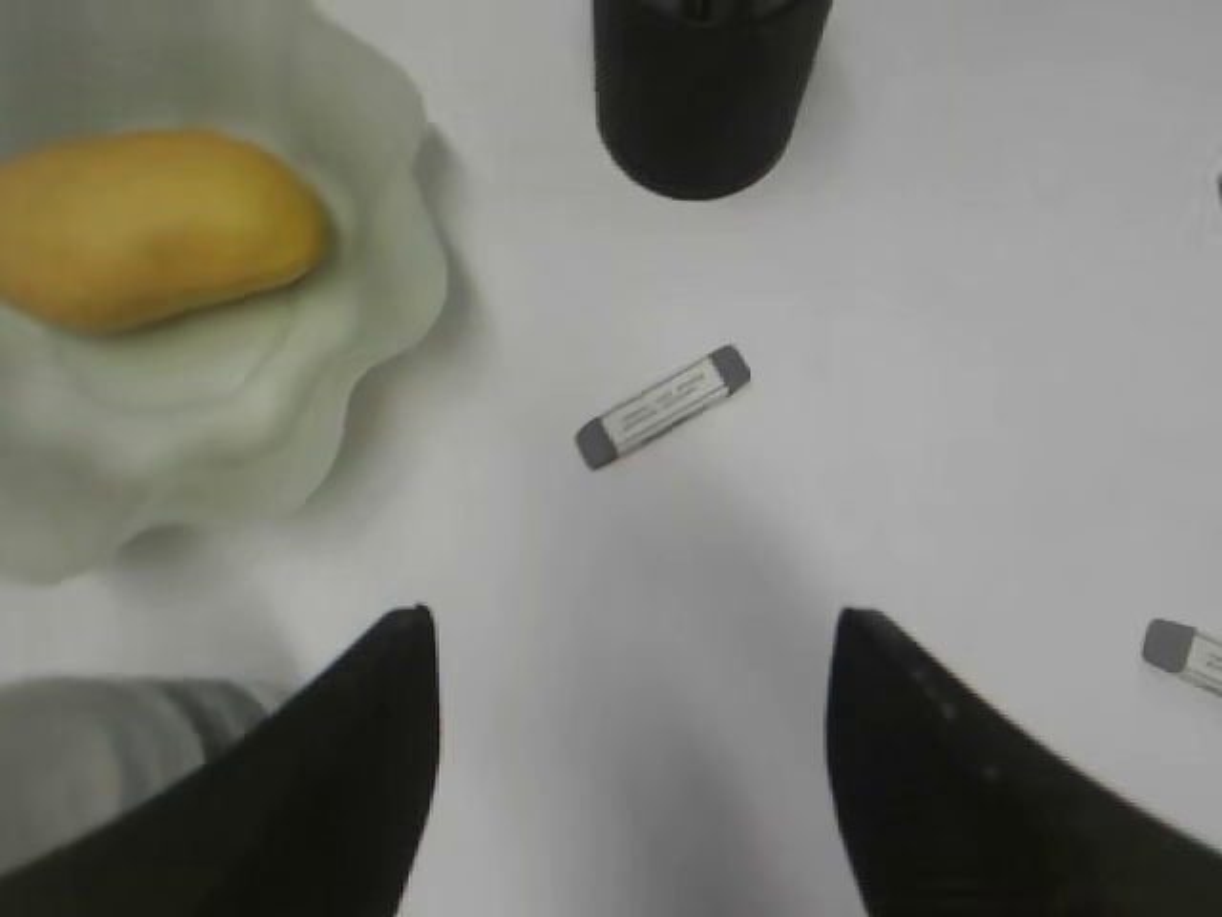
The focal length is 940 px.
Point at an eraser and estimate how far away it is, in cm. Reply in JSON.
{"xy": [715, 377], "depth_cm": 33.3}
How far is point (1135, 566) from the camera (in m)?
0.321
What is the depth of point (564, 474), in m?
0.332
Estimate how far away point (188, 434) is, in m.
0.343
